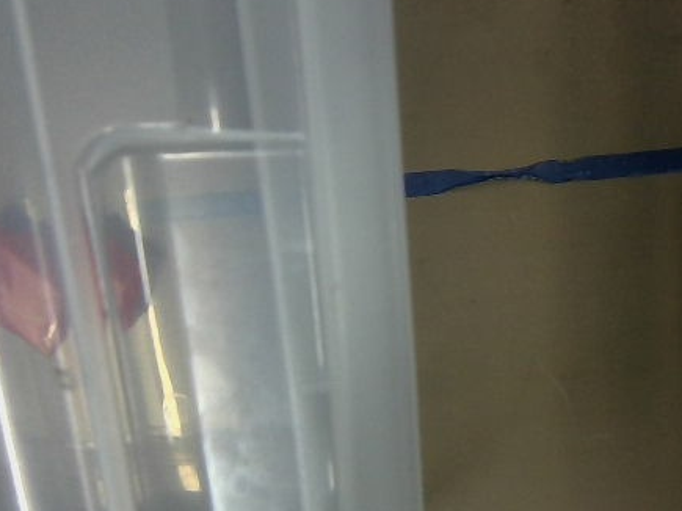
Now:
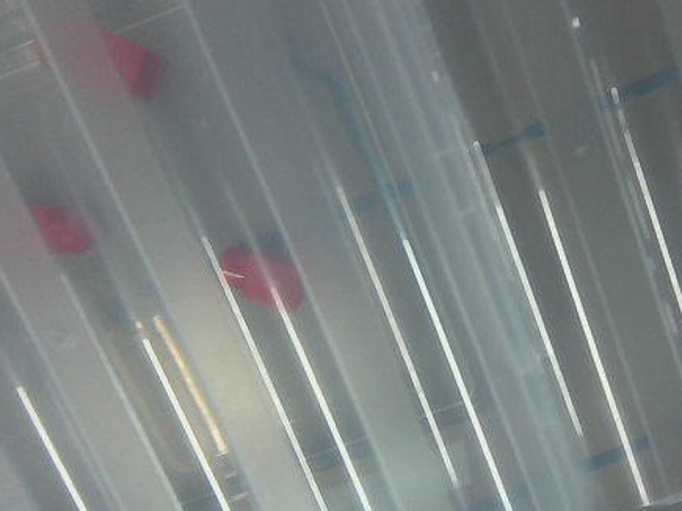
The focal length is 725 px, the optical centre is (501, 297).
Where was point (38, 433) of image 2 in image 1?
out of view
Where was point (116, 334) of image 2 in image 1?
out of view
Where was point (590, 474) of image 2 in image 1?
out of view
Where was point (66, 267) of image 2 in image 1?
out of view
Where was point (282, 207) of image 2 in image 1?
out of view
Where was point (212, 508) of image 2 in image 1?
out of view
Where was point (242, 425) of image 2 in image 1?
out of view
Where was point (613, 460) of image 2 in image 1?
out of view
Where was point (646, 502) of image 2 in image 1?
out of view
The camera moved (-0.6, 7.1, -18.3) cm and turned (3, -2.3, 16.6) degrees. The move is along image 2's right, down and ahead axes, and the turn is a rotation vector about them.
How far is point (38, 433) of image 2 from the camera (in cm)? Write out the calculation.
Match in image 1: out of view, so can't triangulate
Estimated depth ≈ 35.0 cm
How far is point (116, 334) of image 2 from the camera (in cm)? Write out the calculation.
Match in image 1: out of view, so can't triangulate
Estimated depth ≈ 34.0 cm
